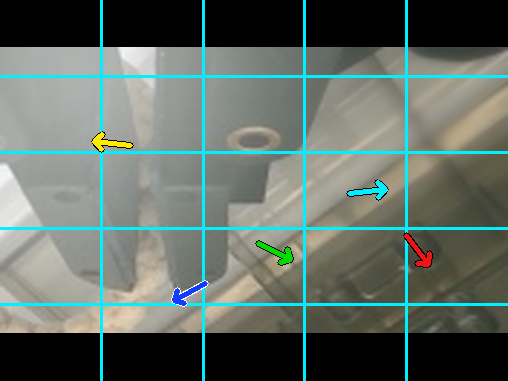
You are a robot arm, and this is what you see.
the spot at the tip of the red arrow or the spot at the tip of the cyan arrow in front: the spot at the tip of the red arrow
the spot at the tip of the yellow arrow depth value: 7.9 cm
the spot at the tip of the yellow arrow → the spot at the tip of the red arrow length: 11.8 cm
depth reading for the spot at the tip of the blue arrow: 23.6 cm
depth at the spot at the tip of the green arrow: 23.0 cm
